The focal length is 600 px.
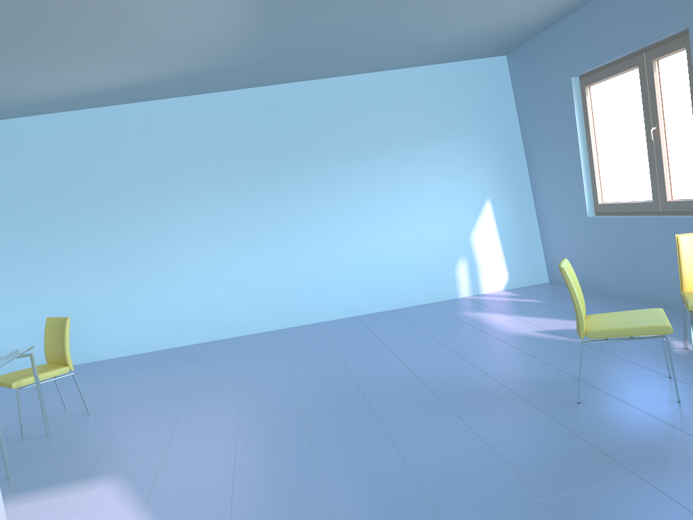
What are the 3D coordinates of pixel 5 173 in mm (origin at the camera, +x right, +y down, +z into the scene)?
(-3325, -840, 5845)

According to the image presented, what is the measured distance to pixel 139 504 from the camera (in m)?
2.70

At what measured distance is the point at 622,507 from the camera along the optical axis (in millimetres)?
2083

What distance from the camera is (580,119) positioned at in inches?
214

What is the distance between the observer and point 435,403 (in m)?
3.38

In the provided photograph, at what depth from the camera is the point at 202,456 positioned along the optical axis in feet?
10.3

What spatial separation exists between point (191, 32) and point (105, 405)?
2731mm

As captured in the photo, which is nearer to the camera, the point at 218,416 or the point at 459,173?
the point at 218,416

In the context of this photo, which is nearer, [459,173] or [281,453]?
[281,453]

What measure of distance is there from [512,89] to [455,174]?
1.16m

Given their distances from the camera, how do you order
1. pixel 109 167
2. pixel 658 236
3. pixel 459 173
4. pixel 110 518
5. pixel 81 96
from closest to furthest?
pixel 110 518
pixel 658 236
pixel 81 96
pixel 109 167
pixel 459 173

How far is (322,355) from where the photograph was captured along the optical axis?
4.85 meters

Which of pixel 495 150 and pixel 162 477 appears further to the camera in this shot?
pixel 495 150

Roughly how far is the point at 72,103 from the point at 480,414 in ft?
15.5

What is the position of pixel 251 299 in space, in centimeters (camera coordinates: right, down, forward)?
(-98, 41, 618)

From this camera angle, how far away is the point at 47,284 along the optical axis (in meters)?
5.97

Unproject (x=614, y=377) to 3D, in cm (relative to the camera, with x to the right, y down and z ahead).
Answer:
(149, 65, 334)

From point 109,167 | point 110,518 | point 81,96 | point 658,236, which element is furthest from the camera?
point 109,167

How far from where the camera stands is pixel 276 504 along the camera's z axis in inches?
98.4

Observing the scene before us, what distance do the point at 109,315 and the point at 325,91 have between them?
3.19 m

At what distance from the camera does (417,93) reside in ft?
21.1

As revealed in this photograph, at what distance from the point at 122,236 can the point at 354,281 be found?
7.80 ft

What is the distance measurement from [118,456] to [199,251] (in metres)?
3.01
